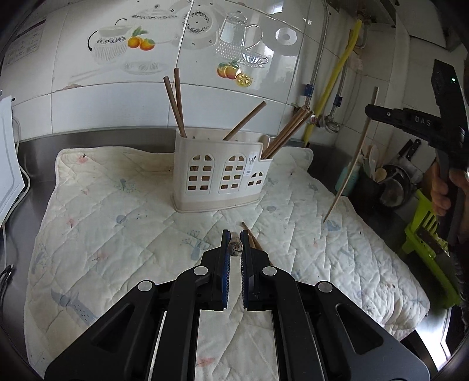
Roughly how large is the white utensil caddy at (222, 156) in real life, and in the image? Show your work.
Actual span ≈ 15.7 cm
Opposite edges: (221, 208), (223, 129)
Span in the image = √((223 - 221)² + (208 - 129)²) = 79 px
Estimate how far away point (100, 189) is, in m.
0.311
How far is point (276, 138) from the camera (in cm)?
30.4
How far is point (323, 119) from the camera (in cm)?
55.0
